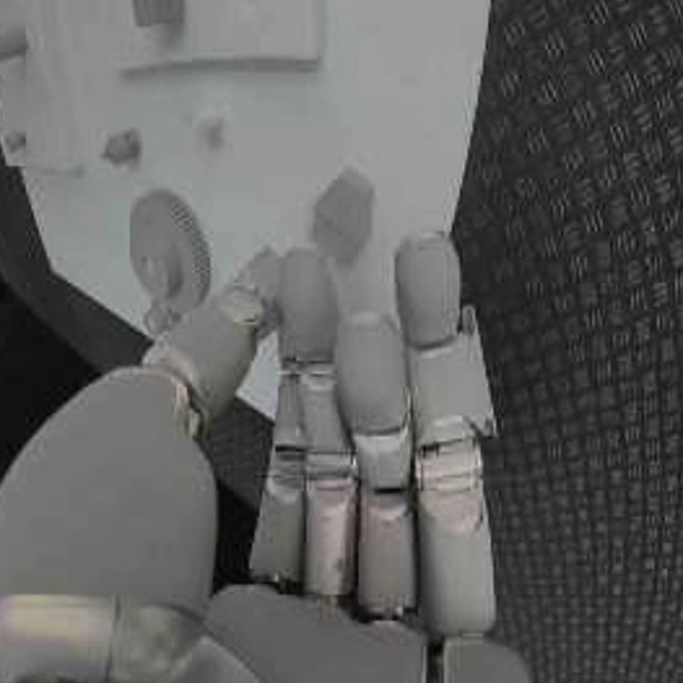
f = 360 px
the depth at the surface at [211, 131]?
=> ~13.2 cm
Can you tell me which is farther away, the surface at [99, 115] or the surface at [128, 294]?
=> the surface at [128, 294]
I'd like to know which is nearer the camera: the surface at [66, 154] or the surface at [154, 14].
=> the surface at [154, 14]
